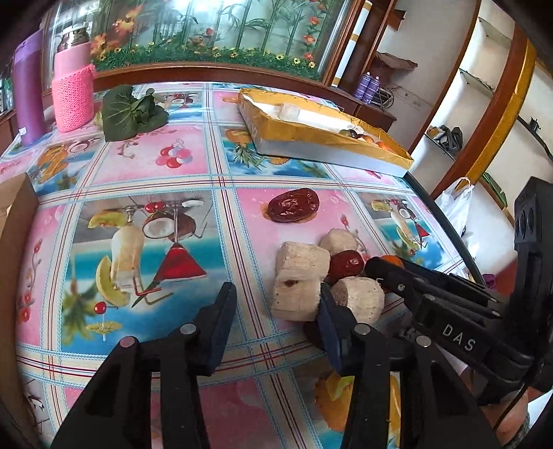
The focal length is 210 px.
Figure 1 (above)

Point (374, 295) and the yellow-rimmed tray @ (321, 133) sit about 18.8 centimeters from each other.
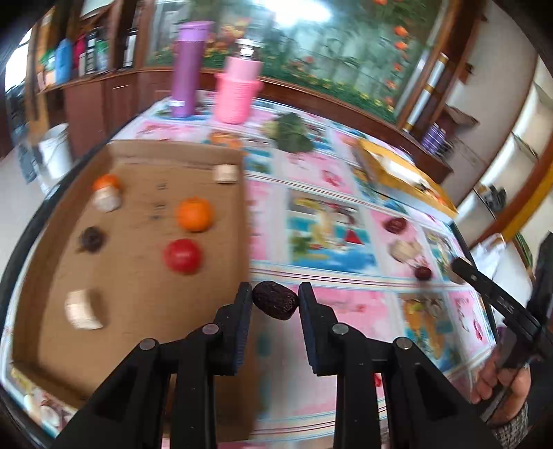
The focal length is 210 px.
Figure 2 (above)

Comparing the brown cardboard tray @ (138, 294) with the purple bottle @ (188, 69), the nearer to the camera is the brown cardboard tray.
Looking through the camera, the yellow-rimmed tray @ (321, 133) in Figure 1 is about 22.5 centimeters away.
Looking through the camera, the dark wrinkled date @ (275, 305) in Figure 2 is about 11.3 centimeters away.
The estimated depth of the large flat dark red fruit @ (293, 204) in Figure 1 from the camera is 16.7 centimeters.
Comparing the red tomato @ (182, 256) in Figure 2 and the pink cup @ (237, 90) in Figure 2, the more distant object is the pink cup.
